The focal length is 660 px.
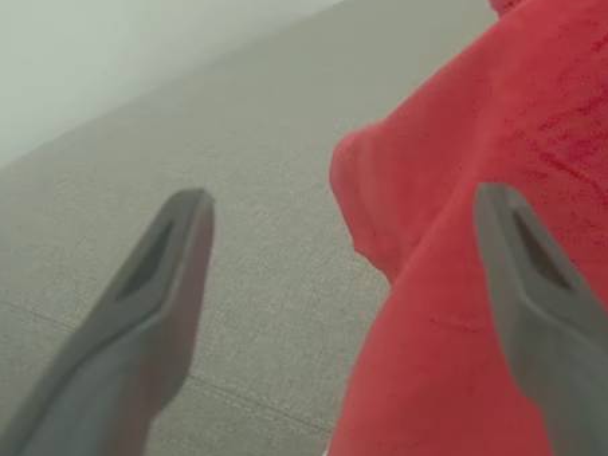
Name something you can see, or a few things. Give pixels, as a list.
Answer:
- hanging cloth [568, 183]

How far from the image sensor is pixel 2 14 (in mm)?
692

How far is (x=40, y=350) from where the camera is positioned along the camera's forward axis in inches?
17.19

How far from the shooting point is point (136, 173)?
53.9cm

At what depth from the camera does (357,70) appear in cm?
74.1

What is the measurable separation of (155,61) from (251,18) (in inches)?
10.03

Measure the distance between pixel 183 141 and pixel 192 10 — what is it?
45.8 cm

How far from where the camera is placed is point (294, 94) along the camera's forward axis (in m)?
0.675

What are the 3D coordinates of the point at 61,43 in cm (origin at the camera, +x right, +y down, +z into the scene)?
(-28.2, -21.7, 77.2)

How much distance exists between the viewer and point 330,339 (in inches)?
15.20

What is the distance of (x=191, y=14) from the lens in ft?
3.148

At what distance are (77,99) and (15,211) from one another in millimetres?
339

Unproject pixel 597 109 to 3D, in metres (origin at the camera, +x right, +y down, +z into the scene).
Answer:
(0.063, -0.025, 0.133)

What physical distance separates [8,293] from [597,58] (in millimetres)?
426

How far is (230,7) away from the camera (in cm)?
104.1
